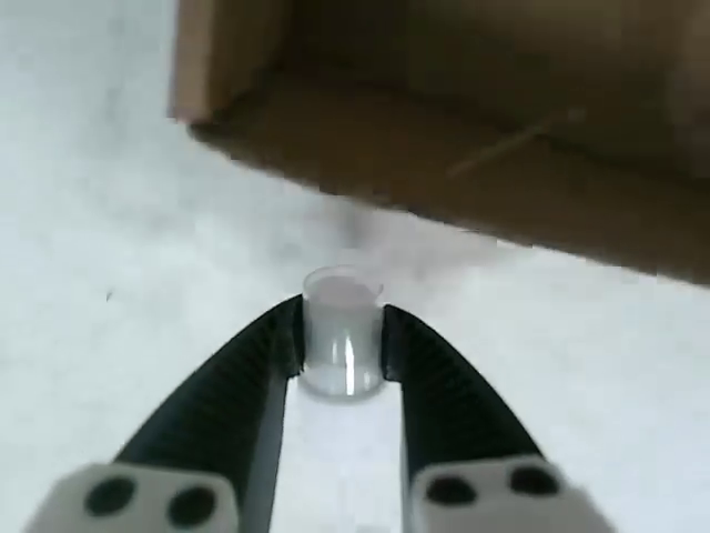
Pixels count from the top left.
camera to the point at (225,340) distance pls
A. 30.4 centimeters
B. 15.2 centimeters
B

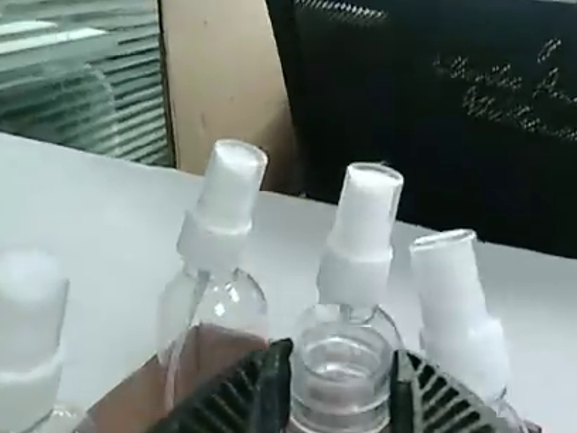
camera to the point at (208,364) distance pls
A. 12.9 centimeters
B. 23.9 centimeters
B

